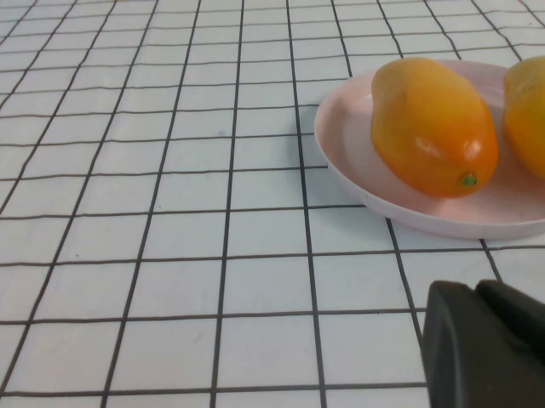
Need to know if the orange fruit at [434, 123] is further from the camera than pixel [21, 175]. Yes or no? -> No
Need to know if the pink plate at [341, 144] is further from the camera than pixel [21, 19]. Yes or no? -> No
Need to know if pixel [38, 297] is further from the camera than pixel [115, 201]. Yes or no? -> No
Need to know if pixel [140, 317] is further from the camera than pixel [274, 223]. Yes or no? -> No
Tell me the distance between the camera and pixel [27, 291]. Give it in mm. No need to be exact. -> 283
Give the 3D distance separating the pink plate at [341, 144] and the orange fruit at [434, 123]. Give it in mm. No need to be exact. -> 88
